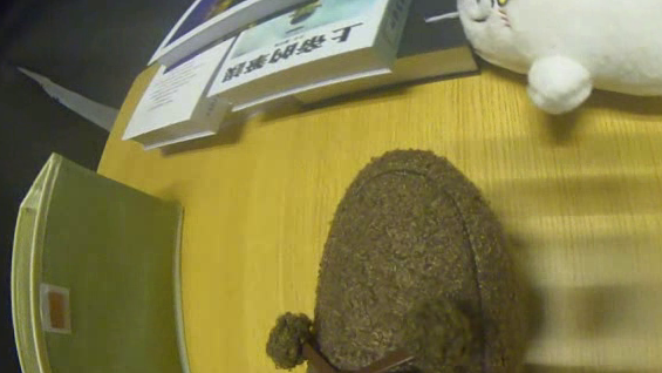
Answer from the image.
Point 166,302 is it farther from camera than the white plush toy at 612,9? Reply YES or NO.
YES

